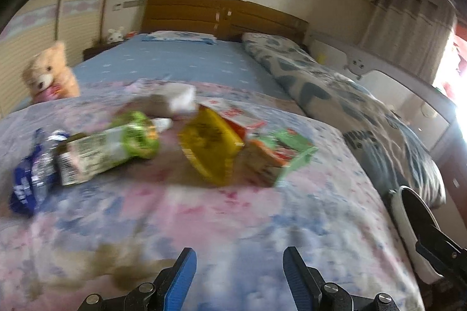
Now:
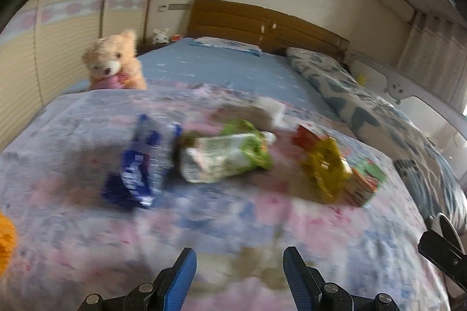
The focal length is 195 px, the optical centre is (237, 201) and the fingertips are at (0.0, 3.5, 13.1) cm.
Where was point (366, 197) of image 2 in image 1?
[276, 174]
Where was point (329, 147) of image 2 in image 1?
[206, 120]
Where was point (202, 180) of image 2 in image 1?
[78, 181]
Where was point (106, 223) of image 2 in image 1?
[15, 230]
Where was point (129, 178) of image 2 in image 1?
[21, 190]
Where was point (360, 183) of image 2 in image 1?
[265, 158]
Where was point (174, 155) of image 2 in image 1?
[54, 162]
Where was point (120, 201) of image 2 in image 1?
[20, 210]
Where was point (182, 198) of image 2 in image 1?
[64, 201]
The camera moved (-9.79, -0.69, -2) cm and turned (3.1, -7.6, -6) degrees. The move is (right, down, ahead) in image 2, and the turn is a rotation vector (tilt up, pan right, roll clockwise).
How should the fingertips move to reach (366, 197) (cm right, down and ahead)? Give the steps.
Same point in image 1: (276, 174)
Lens distortion: too large to triangulate
Depth by eye: about 20.8 cm
Right of the camera: about 16.5 cm
Down from the camera: about -0.5 cm
From the fingertips = (right, down, depth) - fingertips = (16.5, -0.5, 20.8) - (0.0, 3.5, 13.1) = (16.5, -4.0, 7.7) cm
Between the fingers? no
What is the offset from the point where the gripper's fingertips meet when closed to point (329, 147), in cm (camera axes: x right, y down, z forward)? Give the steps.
Same point in image 1: (206, 120)
Lens distortion: too large to triangulate
Depth by eye: about 18.7 cm
Right of the camera: about 9.9 cm
Down from the camera: about -5.9 cm
From the fingertips = (right, down, depth) - fingertips = (9.9, -5.9, 18.7) - (0.0, 3.5, 13.1) = (9.9, -9.4, 5.6) cm
Between the fingers? no
